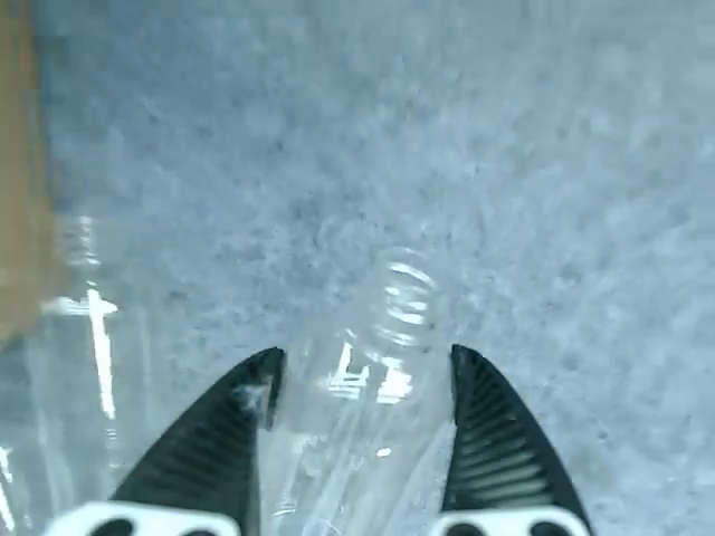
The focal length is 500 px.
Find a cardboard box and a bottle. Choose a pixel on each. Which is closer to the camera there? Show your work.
Cardboard box: at (28, 267), depth ≈ 16.2 cm
Bottle: at (91, 367), depth ≈ 19.2 cm
Compare the depths: 16.2 < 19.2
Closer to the camera: cardboard box
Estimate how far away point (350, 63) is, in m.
0.156
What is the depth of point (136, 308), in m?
0.184
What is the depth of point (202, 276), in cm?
18.0
